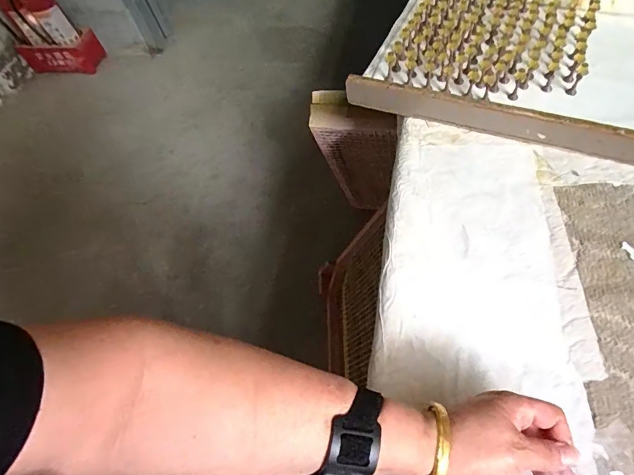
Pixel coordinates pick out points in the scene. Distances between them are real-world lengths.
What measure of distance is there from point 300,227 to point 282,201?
134 millimetres

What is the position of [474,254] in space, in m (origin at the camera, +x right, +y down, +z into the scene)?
(0.201, 0.021, 0.496)

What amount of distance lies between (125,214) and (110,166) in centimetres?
29.5

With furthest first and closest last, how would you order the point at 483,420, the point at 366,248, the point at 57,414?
1. the point at 366,248
2. the point at 483,420
3. the point at 57,414

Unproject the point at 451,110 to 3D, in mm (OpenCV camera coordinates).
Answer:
(208, -196, 598)

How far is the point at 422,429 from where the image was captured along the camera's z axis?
0.990ft

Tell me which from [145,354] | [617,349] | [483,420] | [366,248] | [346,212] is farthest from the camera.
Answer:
[346,212]

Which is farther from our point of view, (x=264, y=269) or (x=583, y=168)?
(x=264, y=269)

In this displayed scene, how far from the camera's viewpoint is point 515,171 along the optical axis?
1.811 feet

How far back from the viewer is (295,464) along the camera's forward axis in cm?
29.0

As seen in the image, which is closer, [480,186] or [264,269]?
[480,186]

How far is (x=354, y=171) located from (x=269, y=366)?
3.311ft

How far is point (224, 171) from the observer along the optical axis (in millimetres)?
1736

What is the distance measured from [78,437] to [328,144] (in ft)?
2.88

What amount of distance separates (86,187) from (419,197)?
1814 millimetres

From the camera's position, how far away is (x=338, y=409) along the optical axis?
0.29m

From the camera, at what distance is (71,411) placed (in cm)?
23.0

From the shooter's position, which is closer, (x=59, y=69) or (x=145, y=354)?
(x=145, y=354)

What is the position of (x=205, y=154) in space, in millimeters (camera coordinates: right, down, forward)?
(-479, -365, 1825)

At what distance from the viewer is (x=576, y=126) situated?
531mm

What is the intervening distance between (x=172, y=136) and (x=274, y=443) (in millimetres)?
1830

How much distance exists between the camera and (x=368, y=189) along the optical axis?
133.1 cm

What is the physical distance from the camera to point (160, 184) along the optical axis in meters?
1.79
